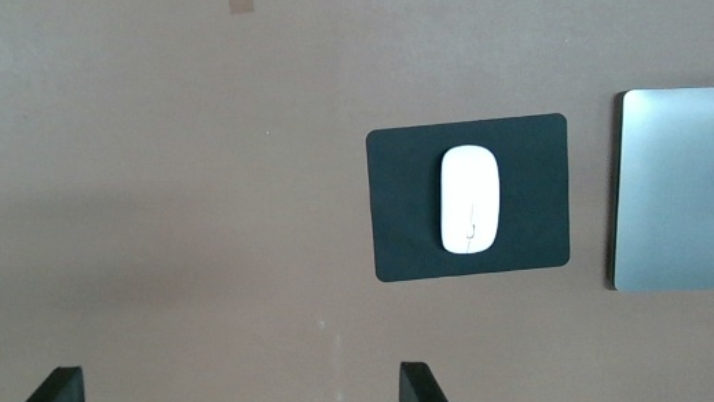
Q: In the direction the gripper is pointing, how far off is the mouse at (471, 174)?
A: 0.376 m.
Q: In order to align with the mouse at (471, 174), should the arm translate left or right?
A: Right.
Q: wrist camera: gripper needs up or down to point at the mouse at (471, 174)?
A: Up.
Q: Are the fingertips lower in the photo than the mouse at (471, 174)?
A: Yes.
